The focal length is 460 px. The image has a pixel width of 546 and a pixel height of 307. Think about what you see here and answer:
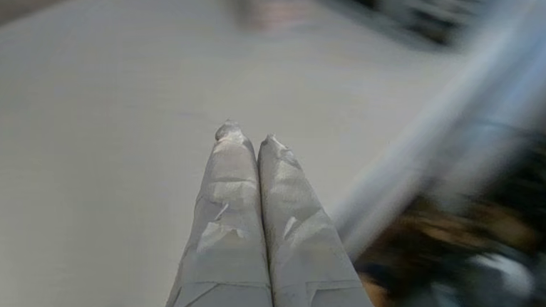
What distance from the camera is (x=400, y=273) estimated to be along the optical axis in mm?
1233

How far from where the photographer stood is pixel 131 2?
0.849 metres

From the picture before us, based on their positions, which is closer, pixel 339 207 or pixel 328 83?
pixel 339 207

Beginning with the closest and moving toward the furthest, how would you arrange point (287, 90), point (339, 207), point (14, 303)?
point (14, 303)
point (339, 207)
point (287, 90)

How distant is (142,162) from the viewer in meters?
0.595

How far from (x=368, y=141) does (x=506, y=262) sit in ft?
2.279

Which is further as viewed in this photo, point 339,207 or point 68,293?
point 339,207

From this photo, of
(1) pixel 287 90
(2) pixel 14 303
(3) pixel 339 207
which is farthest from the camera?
(1) pixel 287 90

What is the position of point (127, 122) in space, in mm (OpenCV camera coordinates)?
(-208, -44, 641)

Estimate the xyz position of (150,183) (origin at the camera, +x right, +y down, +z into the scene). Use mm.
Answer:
(-157, 38, 571)

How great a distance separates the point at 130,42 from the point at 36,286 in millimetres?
452

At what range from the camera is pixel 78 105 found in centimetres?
64.8

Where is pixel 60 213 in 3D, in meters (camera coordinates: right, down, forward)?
(-0.257, 0.072, 0.524)

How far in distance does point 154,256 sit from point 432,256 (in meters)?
0.923

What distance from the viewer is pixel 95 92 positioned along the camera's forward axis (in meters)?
0.670

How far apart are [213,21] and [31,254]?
520 mm

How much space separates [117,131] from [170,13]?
310 millimetres

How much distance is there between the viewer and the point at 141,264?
1.635 ft

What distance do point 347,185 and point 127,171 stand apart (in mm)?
287

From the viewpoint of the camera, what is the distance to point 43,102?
63.7cm

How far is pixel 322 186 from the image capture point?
0.600m

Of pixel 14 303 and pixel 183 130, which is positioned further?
pixel 183 130

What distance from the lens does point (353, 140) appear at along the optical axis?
67.2cm
